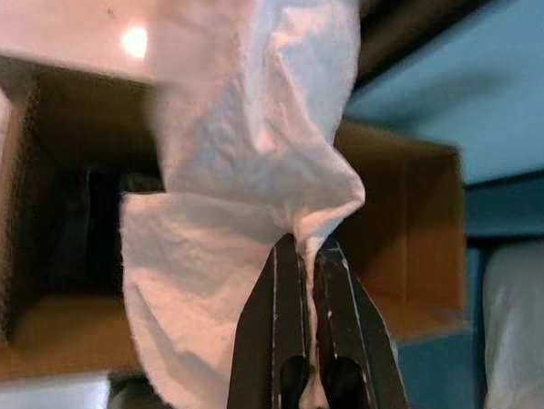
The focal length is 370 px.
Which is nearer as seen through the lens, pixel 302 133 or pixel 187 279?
pixel 302 133

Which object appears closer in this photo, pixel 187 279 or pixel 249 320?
pixel 249 320

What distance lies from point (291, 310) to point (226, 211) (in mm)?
47

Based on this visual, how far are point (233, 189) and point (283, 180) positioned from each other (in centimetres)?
1.8

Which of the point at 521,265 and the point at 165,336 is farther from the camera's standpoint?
the point at 521,265

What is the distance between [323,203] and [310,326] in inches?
1.24

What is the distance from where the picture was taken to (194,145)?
10.9 centimetres

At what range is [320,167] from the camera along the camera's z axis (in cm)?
9.0

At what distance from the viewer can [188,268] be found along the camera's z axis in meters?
0.119

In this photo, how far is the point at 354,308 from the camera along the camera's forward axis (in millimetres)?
74

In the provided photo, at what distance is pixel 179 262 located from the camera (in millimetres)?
121

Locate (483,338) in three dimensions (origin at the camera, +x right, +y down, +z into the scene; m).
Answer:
(0.487, 0.308, 0.841)

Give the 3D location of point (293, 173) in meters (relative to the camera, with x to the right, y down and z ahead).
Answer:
(0.006, -0.008, 0.094)

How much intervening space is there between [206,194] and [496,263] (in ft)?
3.004

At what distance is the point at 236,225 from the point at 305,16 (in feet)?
0.204

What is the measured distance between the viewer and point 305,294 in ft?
0.263

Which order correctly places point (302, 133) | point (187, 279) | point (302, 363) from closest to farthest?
point (302, 363) < point (302, 133) < point (187, 279)

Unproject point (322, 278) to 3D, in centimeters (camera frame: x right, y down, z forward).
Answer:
(1.1, 1.6, 8.0)

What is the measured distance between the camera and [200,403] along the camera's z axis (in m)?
0.104

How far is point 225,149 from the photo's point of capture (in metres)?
0.102

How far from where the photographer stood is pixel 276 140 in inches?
3.68

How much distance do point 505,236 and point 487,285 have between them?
0.121 meters

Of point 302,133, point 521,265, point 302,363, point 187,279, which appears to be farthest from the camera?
point 521,265
